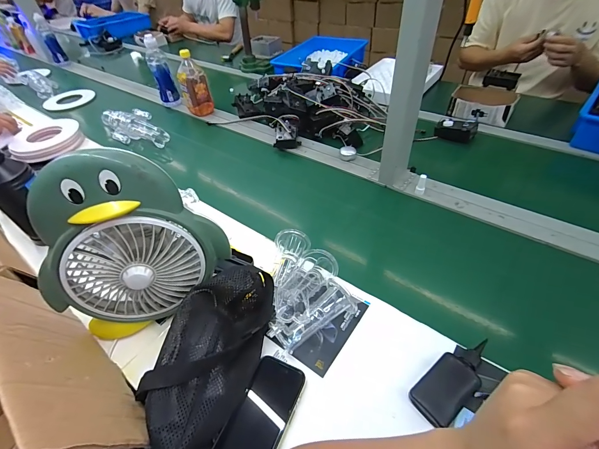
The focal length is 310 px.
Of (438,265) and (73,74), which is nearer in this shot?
(438,265)

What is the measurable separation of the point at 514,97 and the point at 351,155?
1.843 feet

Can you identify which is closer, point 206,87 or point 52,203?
point 52,203

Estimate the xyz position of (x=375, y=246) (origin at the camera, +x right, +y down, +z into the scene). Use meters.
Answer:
(0.220, 0.064, 0.889)

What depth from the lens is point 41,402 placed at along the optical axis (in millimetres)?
290

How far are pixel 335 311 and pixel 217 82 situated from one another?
177.5 centimetres

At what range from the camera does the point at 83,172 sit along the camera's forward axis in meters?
0.362

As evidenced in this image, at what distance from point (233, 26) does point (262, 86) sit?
103.8 cm

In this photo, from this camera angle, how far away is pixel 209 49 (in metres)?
1.872

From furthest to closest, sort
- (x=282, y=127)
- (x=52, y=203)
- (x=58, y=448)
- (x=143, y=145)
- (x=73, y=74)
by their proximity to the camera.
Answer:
1. (x=73, y=74)
2. (x=143, y=145)
3. (x=282, y=127)
4. (x=52, y=203)
5. (x=58, y=448)

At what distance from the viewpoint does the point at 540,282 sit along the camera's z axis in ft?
1.612

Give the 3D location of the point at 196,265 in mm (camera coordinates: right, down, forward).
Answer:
(-161, 64, 476)

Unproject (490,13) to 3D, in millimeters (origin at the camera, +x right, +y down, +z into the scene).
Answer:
(734, -811, 1174)

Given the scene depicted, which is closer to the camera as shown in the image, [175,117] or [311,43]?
[175,117]

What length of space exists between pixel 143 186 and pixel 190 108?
2.624 ft

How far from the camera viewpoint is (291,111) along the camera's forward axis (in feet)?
2.973

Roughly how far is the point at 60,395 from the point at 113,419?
61 mm

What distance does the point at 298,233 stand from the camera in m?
0.578

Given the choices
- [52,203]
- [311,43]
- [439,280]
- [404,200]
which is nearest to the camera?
[52,203]

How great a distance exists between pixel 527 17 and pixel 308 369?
145.6 centimetres

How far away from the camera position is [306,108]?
927 millimetres

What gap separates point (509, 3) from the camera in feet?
3.713

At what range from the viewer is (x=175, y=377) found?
380mm
